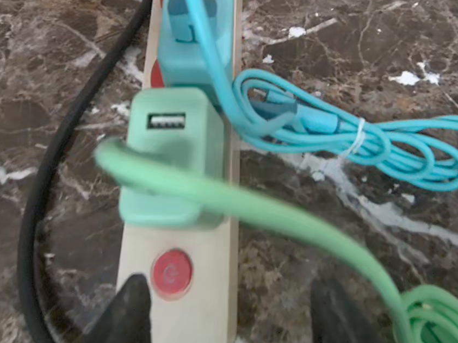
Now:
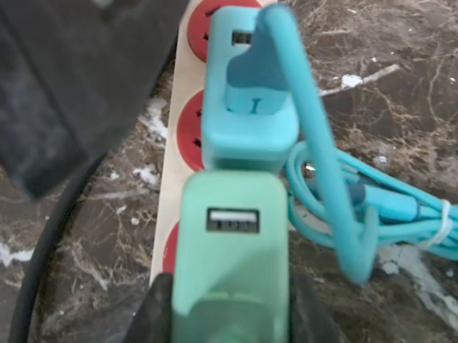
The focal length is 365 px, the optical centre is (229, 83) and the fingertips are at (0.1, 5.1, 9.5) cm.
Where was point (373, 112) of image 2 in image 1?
[313, 57]
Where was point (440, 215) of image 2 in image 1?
[356, 129]
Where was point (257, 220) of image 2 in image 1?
[184, 120]
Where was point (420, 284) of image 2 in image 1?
[340, 187]
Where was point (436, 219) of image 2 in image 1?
[353, 132]
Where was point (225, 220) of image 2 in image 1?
[162, 122]
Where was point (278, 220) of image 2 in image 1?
[198, 119]
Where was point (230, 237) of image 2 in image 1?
[163, 132]
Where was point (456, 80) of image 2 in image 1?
[382, 31]
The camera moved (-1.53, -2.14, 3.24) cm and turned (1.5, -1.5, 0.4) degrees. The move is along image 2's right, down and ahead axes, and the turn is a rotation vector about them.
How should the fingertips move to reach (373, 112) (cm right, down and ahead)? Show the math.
In image 1: (313, 57)
Lens distortion: small
Corrected for the turn = (313, 57) rotated by (-1.5, 1.5, -0.4) degrees = (323, 66)
Shift in x = 323 - 373 = -50 px
Pixels from centre = 323 - 229 = 94 px
Depth = (focal length * move right - pixels from centre * move ahead) / shift = (365 * (-1.53) - 94 * 3.24) / (-50) = (-558.45 - 304.56) / (-50) = -863.01 / (-50) = 17.3 cm
Right of the camera = (x - centre x) * depth / focal length = (373 - 229) * 17.3 / 365 = 6.8 cm
Down from the camera = (y - centre y) * depth / focal length = (112 - 83) * 17.3 / 365 = 1.4 cm
From the fingertips = (right, down, depth) - fingertips = (6.8, 1.4, 17.3) - (0.1, 5.1, 9.5) = (6.7, -3.7, 7.8) cm
Between the fingers? no
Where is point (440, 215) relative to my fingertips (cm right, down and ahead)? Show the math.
In image 1: (356, 129)
Lens distortion: small
Corrected for the turn = (356, 129) rotated by (-1.5, 1.5, -0.4) degrees = (368, 138)
Shift in y = 138 - 215 = -77 px
Pixels from centre = 138 - 83 = 55 px
Depth = (focal length * move down - pixels from centre * move ahead) / shift = (365 * (-2.14) - 55 * 3.24) / (-77) = (-781.1 - 178.2) / (-77) = -959.3 / (-77) = 12.5 cm
Right of the camera: about 7.2 cm
Down from the camera: about 4.2 cm
From the fingertips = (right, down, depth) - fingertips = (7.2, 4.2, 12.5) - (0.1, 5.1, 9.5) = (7.1, -0.9, 3.0) cm
Between the fingers? no
